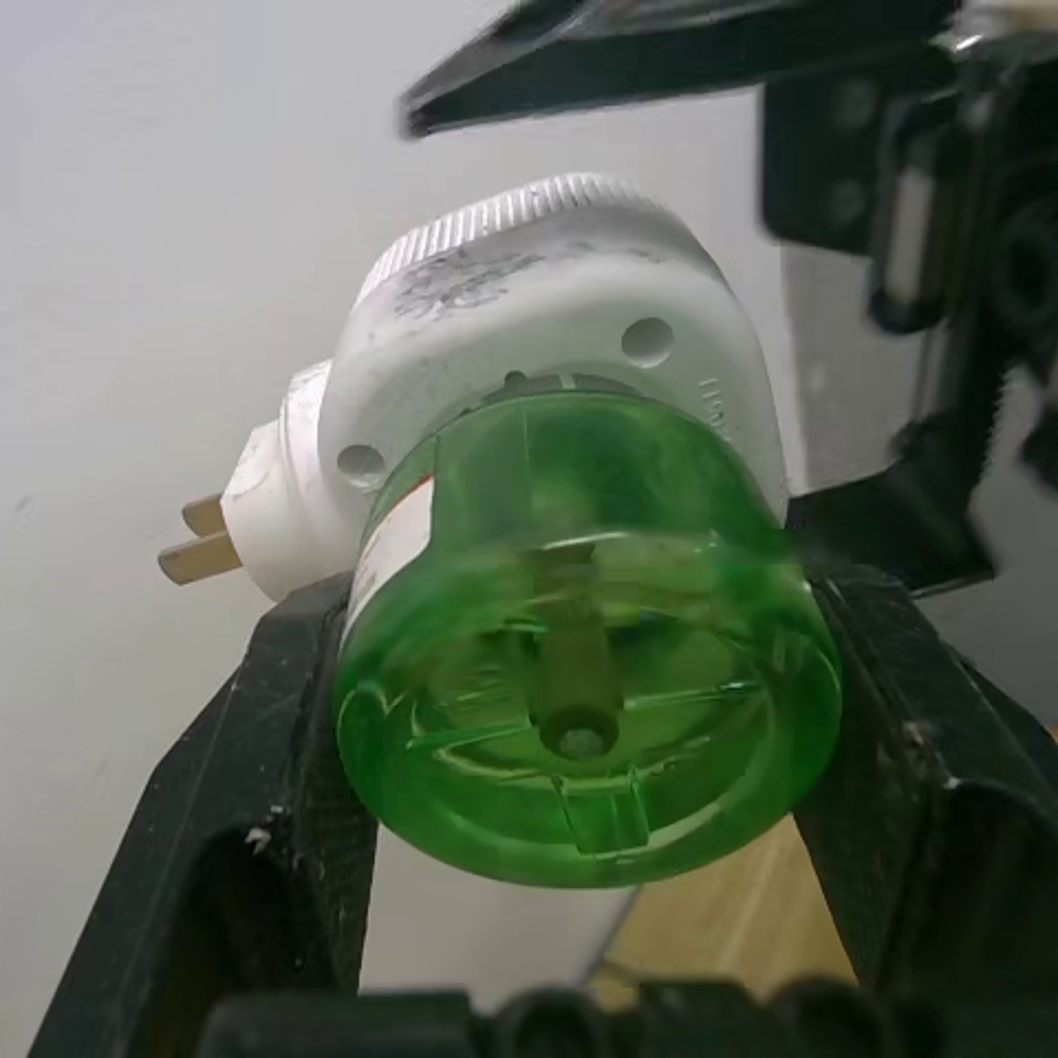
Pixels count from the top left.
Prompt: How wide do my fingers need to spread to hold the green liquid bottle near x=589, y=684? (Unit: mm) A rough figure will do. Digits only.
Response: 38

